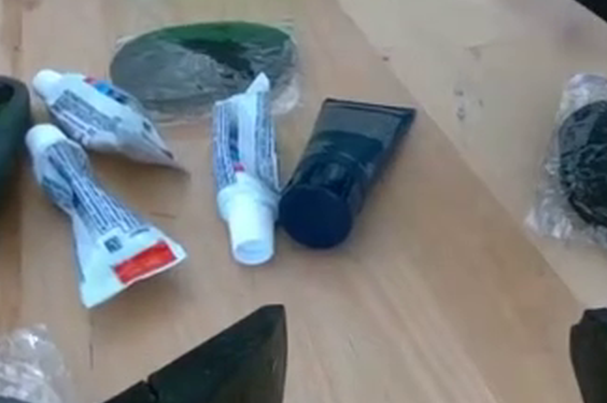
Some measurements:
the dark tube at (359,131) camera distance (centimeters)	26.6
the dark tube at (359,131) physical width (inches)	1.2
